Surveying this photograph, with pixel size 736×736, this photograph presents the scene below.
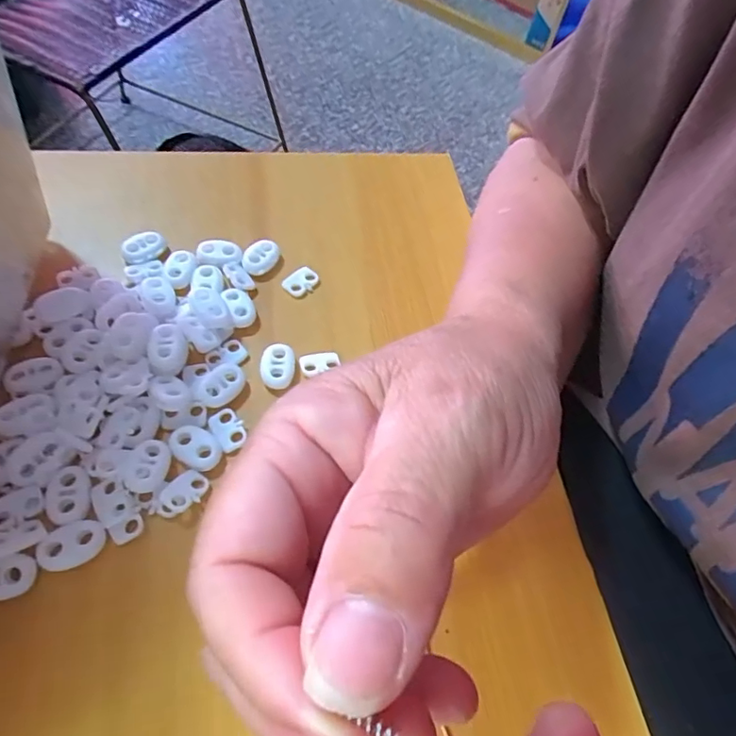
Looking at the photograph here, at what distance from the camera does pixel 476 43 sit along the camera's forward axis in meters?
1.497

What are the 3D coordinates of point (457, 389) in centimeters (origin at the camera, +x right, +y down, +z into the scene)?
(1.9, 0.4, 11.3)

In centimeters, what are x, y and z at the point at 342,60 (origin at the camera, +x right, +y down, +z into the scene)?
(-6.7, -82.1, 142.8)

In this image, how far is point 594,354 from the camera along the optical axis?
22.8cm

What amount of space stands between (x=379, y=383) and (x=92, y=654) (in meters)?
0.146

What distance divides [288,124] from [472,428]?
1301mm

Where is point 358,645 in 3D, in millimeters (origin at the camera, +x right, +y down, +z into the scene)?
(-2, 44, 85)

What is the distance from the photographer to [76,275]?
0.257m

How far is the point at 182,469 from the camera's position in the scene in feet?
0.705

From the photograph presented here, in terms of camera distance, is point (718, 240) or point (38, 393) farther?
point (38, 393)

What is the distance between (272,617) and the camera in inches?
3.72

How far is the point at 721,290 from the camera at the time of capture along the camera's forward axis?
0.155 m

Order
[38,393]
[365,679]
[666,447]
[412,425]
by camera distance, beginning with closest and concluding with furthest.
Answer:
[365,679], [412,425], [666,447], [38,393]

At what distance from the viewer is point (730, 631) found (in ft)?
0.534

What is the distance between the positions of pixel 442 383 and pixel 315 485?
35 millimetres

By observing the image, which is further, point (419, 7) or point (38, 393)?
point (419, 7)

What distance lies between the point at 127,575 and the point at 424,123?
4.209 ft

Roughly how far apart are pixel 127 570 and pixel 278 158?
24.2 centimetres

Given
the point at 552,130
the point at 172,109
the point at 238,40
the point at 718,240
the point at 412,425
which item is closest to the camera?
the point at 412,425

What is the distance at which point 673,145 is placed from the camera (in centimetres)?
18.9

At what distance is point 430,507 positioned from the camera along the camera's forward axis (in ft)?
0.306

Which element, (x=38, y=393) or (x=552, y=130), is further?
(x=552, y=130)

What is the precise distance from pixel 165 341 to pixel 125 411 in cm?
3.4
